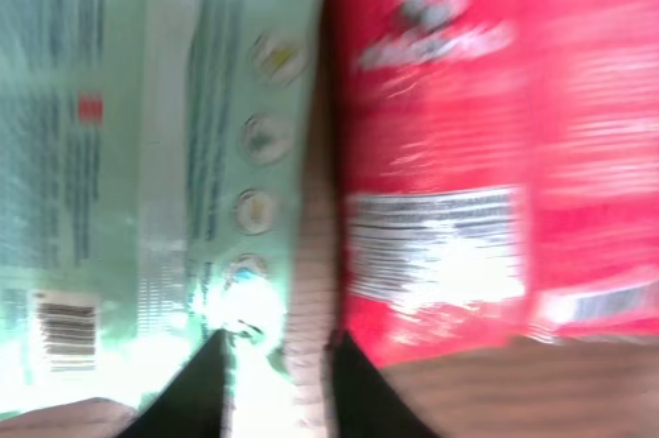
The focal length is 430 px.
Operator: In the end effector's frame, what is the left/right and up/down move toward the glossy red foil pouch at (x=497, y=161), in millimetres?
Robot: right by 58 and up by 33
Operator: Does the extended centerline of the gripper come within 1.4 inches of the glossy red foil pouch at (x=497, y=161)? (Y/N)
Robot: N.
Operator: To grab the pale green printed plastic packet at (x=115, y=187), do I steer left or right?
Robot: left
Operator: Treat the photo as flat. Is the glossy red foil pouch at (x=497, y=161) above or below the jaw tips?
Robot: Above.
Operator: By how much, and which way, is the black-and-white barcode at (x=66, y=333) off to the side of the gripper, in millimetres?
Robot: left by 51
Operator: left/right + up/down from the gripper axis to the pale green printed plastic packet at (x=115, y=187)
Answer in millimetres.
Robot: left by 37 and up by 31
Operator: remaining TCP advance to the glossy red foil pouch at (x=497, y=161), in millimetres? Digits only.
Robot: 33
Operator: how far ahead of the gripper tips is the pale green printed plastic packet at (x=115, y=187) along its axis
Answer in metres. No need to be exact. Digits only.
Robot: 0.02
